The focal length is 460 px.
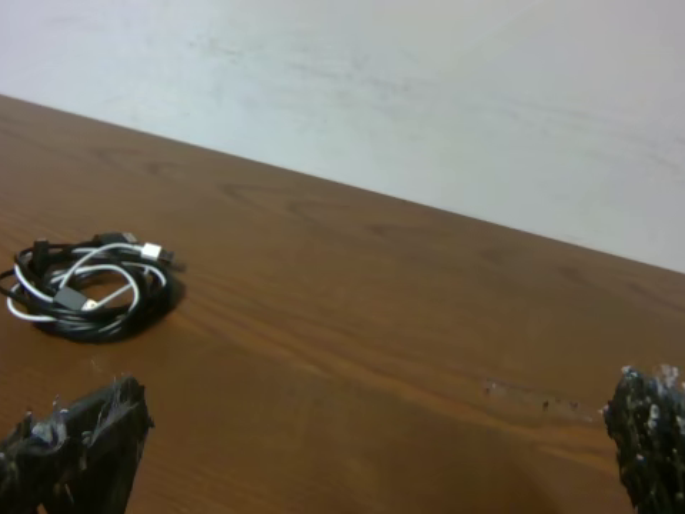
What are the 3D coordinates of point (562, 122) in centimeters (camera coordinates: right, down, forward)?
(25.9, -15.8, 52.6)

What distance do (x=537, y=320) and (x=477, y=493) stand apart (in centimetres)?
20.0

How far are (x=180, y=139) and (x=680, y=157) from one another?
0.67m

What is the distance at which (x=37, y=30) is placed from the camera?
71.6 centimetres

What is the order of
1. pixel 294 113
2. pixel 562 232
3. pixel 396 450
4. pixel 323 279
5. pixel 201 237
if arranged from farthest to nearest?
pixel 294 113 > pixel 562 232 > pixel 201 237 > pixel 323 279 > pixel 396 450

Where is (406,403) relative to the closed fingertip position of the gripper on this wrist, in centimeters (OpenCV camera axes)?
(3.9, 6.7, 22.5)

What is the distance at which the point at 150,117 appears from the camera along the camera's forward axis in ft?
2.35

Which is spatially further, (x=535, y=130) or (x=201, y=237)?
(x=535, y=130)

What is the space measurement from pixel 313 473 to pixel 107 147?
55.7 centimetres

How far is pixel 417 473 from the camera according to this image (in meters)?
0.27

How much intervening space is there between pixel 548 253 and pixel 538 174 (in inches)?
3.97

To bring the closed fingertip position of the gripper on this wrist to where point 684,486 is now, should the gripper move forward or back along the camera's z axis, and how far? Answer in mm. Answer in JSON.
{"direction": "back", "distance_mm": 28}

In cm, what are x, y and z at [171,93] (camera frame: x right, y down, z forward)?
(-24.7, -23.8, 68.5)

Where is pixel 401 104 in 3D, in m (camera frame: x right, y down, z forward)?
(0.075, -0.192, 0.580)

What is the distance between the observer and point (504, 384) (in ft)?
1.13

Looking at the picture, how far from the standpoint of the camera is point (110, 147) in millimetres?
648

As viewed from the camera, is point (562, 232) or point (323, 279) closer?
point (323, 279)

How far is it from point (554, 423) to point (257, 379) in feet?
0.69

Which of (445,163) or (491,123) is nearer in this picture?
(491,123)

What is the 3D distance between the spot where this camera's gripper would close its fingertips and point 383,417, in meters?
0.23

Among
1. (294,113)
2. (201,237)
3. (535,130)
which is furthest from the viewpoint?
(294,113)

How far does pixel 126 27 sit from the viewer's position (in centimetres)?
66.3

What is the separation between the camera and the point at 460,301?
16.96 inches

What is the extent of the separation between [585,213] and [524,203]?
75mm

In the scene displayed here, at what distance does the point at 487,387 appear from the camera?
1.115ft

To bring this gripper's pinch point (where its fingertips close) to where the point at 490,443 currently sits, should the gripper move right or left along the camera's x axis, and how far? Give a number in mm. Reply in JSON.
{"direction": "right", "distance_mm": 92}

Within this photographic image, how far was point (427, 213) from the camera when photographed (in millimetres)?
590
